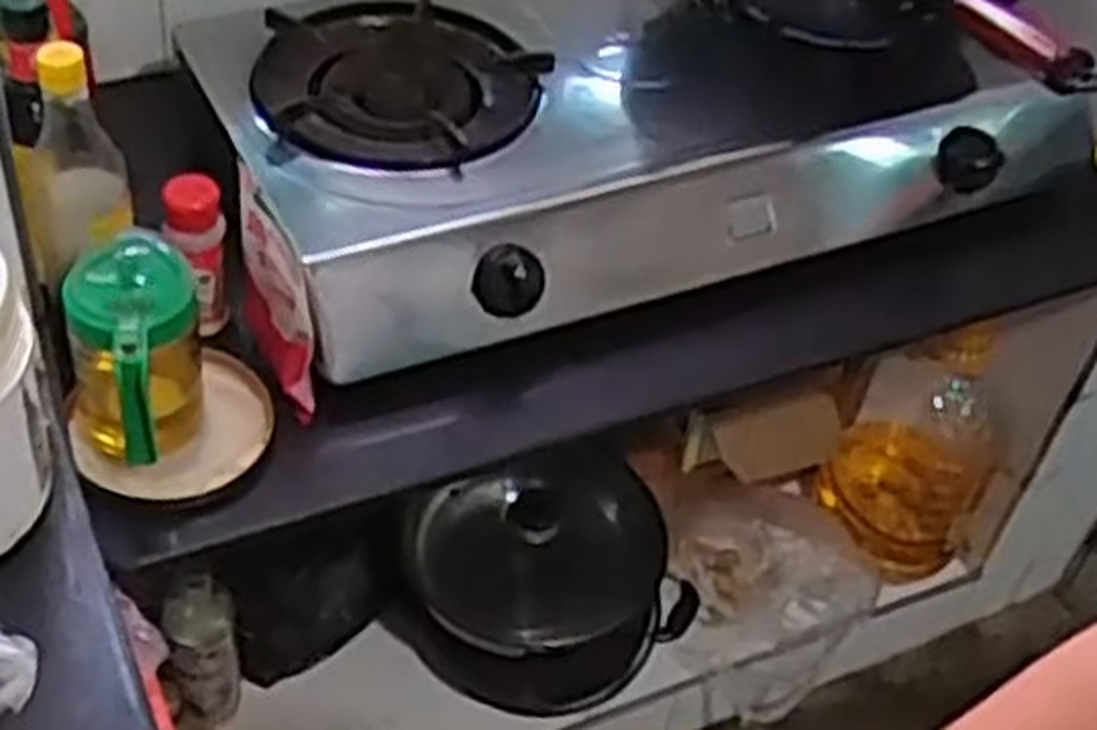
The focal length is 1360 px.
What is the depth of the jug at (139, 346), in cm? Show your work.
Opposite edges: (121, 233), (155, 462)
Actual span ≈ 15.5 cm
Span in pixels = √((155 - 121)² + (462 - 233)²) = 232 px
Distance = focal length × actual span / span in pixels = 1360 × 15.5 / 232 = 90.9 cm
